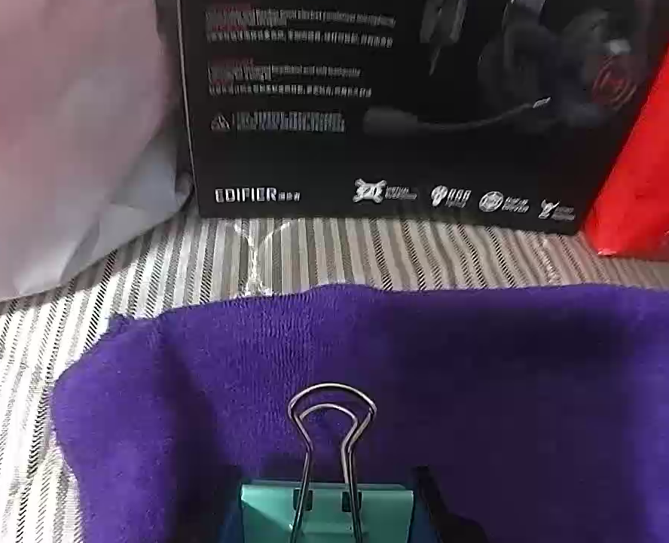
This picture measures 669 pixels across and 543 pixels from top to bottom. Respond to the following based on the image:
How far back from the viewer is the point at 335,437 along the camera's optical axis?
0.14m

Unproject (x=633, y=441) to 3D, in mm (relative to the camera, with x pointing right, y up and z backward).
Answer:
(126, -64, -153)

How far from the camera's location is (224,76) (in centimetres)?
16.9

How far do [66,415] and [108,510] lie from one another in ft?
0.12

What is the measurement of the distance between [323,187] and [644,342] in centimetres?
16.3

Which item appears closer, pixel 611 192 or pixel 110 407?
pixel 110 407

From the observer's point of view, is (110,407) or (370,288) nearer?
(110,407)

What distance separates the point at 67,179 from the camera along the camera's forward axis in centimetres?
14.9

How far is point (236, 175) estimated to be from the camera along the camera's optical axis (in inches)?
8.06

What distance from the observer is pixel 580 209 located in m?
0.23

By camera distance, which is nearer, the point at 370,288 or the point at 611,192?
the point at 370,288

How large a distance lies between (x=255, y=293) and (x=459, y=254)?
0.333 ft

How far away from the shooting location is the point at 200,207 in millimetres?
214

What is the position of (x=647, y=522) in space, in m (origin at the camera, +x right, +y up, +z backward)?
(0.124, -0.090, -0.129)

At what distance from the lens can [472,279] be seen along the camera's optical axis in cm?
21.5

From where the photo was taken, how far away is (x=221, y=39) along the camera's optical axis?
6.20 inches

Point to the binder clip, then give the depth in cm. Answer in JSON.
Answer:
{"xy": [326, 528], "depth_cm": 9.4}

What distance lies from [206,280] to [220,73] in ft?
0.29
